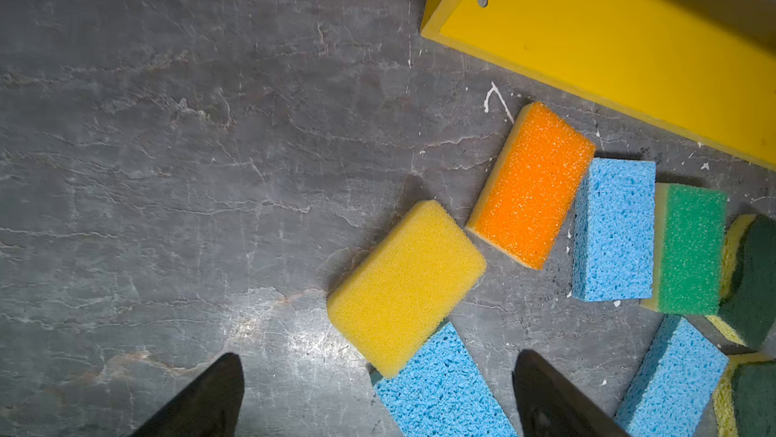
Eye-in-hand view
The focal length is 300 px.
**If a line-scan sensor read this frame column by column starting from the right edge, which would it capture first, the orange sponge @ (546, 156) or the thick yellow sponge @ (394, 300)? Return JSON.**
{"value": "the orange sponge"}

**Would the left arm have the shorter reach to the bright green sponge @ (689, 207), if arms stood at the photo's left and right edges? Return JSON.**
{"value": "no"}

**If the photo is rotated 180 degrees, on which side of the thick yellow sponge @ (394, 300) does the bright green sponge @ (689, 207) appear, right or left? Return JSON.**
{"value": "left"}

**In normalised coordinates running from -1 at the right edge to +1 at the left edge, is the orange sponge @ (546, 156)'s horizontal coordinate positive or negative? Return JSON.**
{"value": "negative"}

